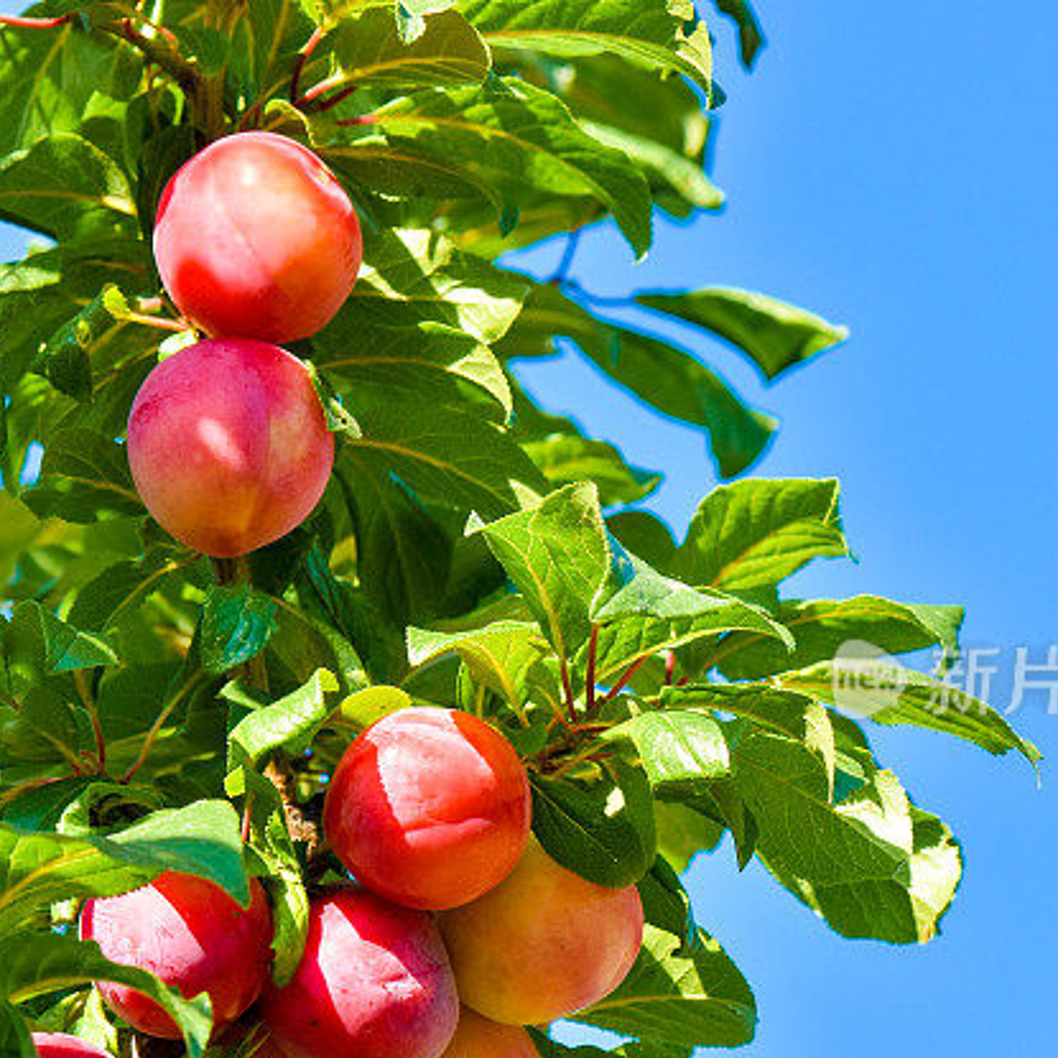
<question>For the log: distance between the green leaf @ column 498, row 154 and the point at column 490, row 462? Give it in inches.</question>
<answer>2.5 in</answer>
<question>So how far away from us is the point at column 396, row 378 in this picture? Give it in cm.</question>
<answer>61.3 cm</answer>
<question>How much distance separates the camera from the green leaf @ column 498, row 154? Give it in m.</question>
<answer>0.615 m</answer>
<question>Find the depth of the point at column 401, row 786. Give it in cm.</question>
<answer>52.3 cm</answer>
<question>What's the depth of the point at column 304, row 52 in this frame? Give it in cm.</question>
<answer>59.2 cm</answer>
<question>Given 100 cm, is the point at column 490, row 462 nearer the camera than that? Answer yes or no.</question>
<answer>yes</answer>
